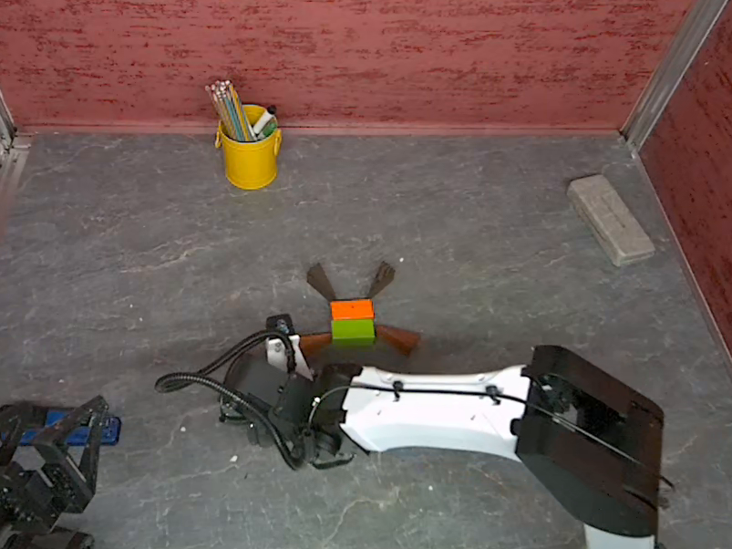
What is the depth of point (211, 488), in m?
0.837
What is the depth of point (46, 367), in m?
0.938
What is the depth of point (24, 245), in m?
1.070
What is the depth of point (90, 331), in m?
0.975
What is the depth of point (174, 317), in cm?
98.8
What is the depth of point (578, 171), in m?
1.186
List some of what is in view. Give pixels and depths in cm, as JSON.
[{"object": "orange rectangular block", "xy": [341, 309], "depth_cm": 97.0}, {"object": "dark triangle block", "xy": [317, 275], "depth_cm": 101.3}, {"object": "yellow metal pencil bucket", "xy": [251, 165], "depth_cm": 111.9}, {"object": "grey marbled pencil case", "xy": [603, 210], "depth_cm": 108.6}]
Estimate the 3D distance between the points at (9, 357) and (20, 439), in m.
0.388
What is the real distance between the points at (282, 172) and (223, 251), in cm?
19.1
